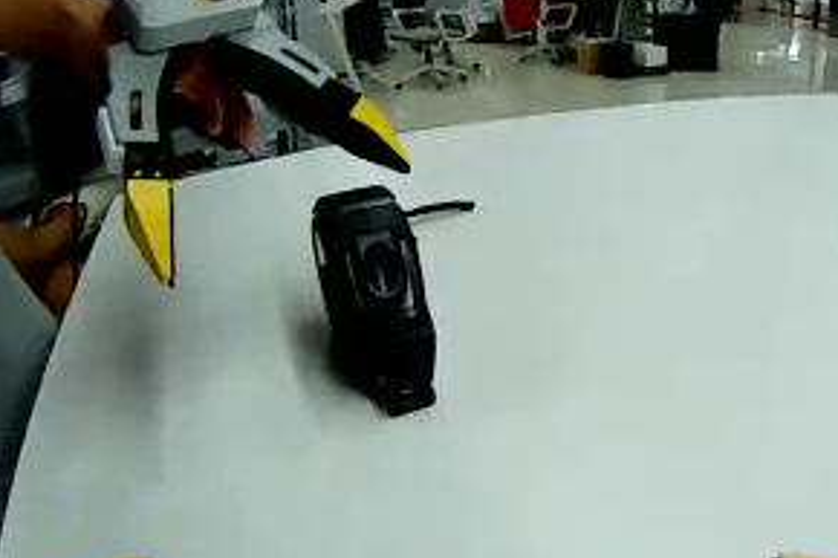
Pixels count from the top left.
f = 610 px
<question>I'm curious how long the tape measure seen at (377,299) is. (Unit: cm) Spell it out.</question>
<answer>eleven centimetres</answer>
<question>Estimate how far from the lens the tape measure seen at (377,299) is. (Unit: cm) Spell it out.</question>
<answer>twenty-seven centimetres</answer>
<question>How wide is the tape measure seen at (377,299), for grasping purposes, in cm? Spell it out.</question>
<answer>five centimetres</answer>
